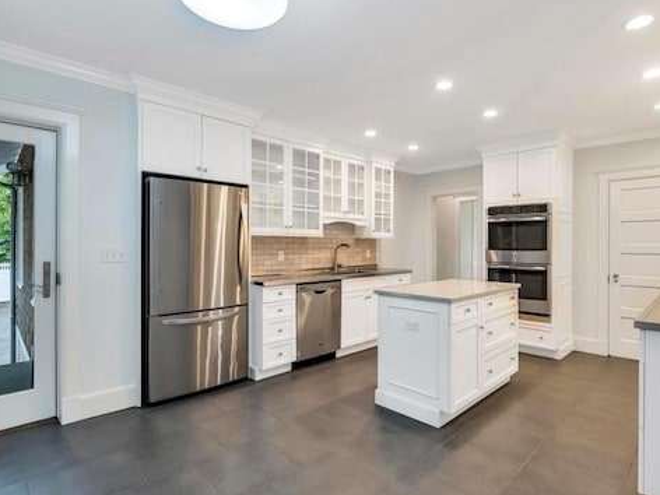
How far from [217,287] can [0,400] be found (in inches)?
61.5

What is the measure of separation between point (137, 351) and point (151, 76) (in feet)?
6.93

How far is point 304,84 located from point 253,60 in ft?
1.65

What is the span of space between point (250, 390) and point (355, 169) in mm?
2996

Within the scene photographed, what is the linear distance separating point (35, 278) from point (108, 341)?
2.19ft

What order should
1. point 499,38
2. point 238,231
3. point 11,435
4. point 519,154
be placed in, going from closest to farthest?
point 499,38
point 11,435
point 238,231
point 519,154

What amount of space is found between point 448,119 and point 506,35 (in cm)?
156

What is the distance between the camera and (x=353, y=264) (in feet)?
17.7

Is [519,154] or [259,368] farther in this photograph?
[519,154]

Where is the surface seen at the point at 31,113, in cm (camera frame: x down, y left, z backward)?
(-90, 199, -270)

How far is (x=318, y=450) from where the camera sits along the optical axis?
236 centimetres

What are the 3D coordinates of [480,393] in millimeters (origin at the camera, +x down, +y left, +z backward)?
(1127, -1169, -2885)

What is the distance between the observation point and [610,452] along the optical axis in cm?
224

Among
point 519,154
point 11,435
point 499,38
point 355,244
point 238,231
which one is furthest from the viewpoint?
point 355,244

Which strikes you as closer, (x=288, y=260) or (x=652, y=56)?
(x=652, y=56)

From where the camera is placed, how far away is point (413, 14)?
2.05m

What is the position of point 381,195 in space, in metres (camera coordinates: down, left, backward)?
(-0.73, -0.73, -5.30)

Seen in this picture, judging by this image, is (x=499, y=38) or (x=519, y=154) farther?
(x=519, y=154)

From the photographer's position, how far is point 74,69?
279 cm

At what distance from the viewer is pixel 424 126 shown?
13.2 feet

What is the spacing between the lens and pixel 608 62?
248 cm

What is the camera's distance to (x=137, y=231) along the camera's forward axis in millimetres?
3100

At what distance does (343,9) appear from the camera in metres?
2.02
